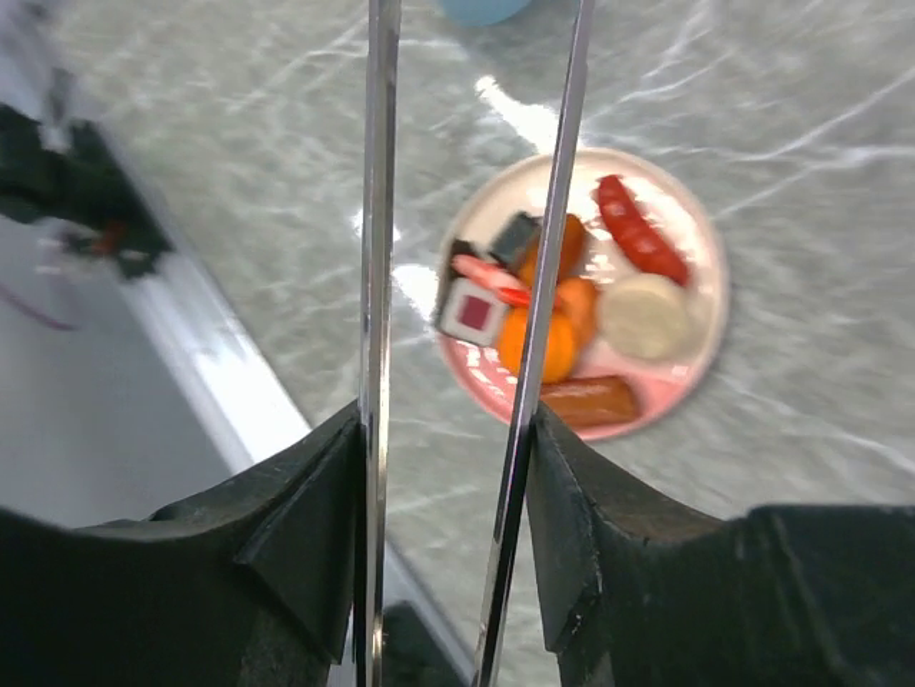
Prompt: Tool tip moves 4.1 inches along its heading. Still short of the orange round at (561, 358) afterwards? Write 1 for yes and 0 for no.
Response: 1

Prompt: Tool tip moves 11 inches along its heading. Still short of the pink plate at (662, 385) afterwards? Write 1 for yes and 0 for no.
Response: 0

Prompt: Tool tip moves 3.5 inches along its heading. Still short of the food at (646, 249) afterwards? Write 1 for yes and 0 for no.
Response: 1

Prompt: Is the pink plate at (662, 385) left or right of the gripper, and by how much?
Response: Right by 0.136 meters

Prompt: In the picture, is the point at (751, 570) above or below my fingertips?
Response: Below

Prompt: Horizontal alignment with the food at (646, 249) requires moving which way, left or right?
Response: Right

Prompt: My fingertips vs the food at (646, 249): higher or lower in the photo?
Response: Lower

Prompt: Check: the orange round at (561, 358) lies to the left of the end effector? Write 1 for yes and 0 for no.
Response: 0

